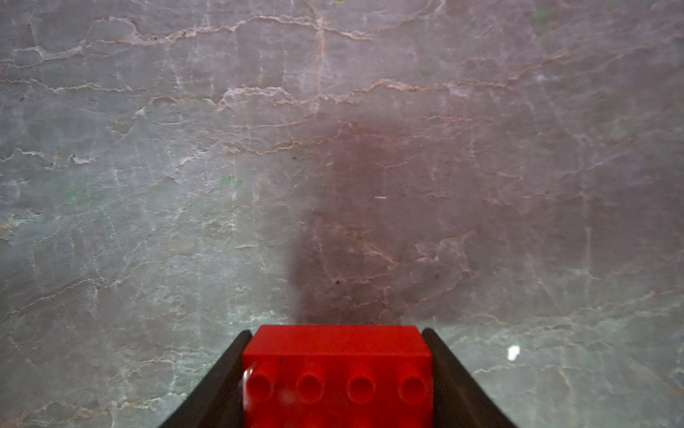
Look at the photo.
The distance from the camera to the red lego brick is 7.2 centimeters.
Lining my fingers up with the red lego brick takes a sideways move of 0.4 centimeters to the left.
